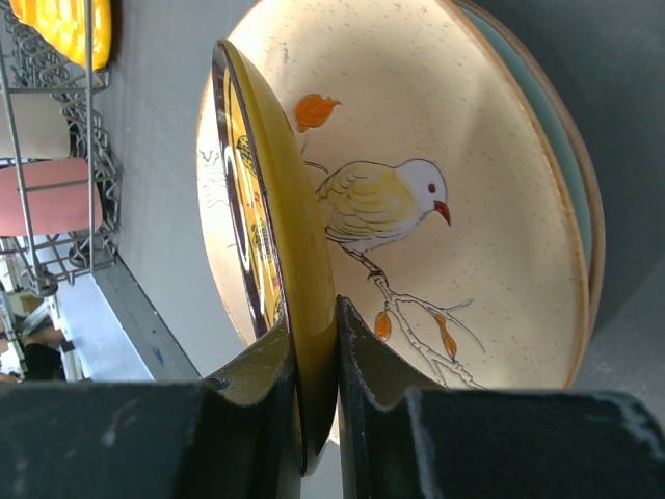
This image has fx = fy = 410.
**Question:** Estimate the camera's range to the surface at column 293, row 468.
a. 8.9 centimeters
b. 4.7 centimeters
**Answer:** a. 8.9 centimeters

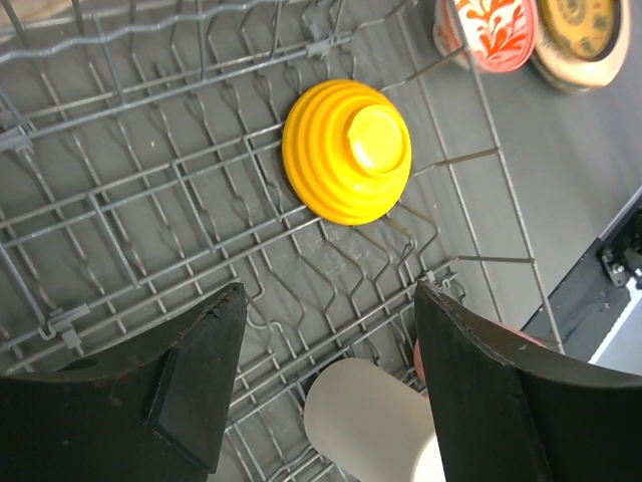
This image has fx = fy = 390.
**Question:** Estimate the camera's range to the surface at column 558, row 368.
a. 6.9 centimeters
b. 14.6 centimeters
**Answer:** a. 6.9 centimeters

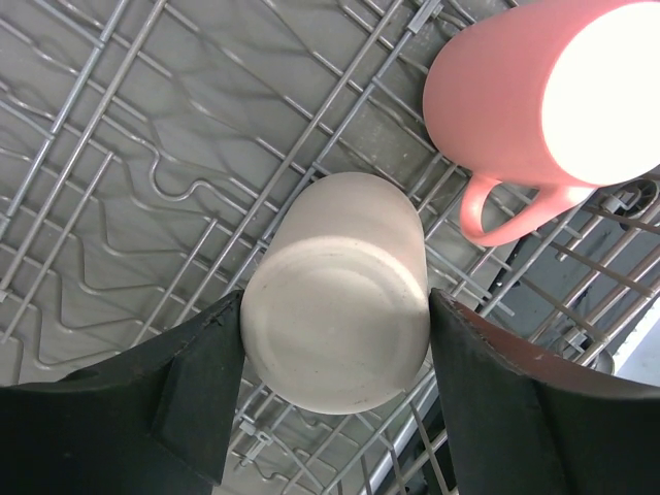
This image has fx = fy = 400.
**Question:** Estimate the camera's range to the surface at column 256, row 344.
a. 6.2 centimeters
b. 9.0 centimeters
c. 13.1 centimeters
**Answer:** c. 13.1 centimeters

